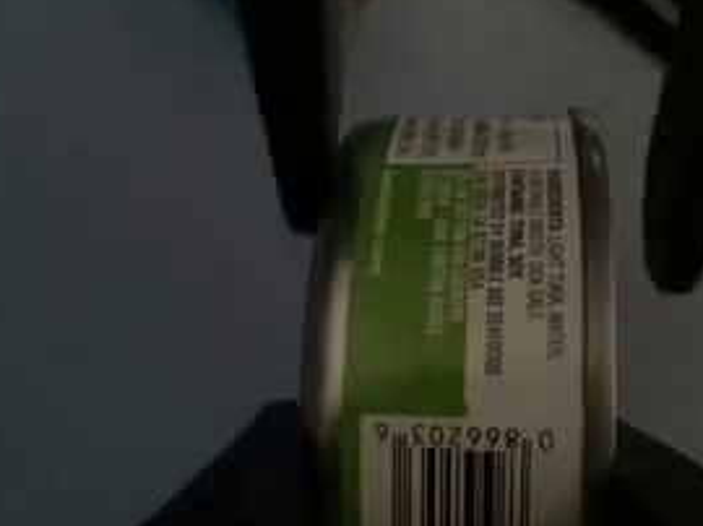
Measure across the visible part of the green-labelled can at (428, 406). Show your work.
Physical size ≈ 3.3 cm
Edges: (311, 406), (615, 406)
Apparent size = 615 − 311 = 304 px
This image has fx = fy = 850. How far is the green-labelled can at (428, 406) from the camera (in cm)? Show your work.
Depth = focal length × physical size / apparent size = 850 × 3.3 / 304 = 9.2 cm
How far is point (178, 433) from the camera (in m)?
0.23
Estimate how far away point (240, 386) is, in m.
0.24
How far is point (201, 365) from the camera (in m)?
0.24
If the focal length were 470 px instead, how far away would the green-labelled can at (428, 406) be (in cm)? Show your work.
Depth = focal length × physical size / apparent size = 470 × 3.3 / 304 = 5.1 cm
